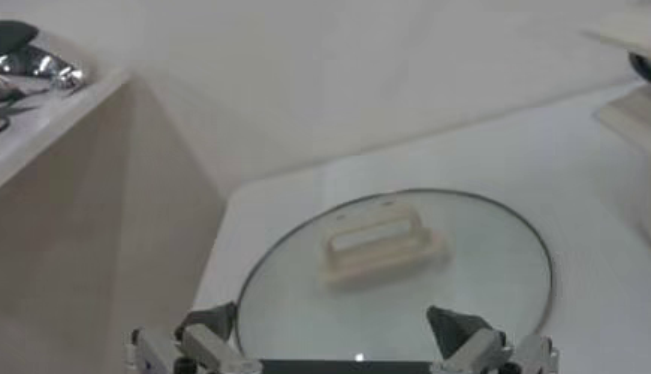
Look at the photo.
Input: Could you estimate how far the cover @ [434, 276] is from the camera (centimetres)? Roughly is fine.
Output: 44 centimetres
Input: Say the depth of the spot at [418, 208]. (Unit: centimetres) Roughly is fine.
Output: 53 centimetres
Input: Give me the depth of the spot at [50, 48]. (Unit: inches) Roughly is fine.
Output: 23 inches
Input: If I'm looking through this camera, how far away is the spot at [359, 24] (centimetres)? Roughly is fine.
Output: 60 centimetres
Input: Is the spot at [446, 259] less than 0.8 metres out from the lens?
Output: yes
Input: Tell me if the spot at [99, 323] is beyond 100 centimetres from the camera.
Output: no
